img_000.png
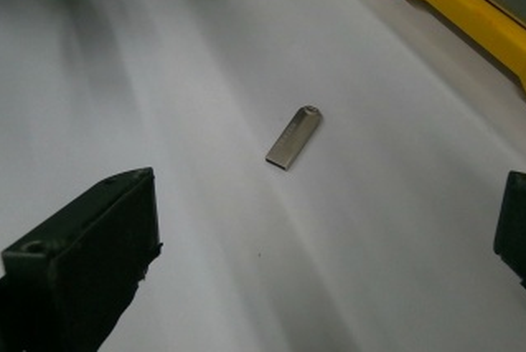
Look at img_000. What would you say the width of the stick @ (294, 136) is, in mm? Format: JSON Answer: {"estimate_mm": 14}
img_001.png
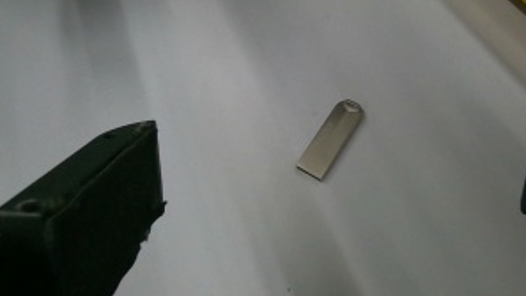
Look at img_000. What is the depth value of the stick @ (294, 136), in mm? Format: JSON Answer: {"estimate_mm": 184}
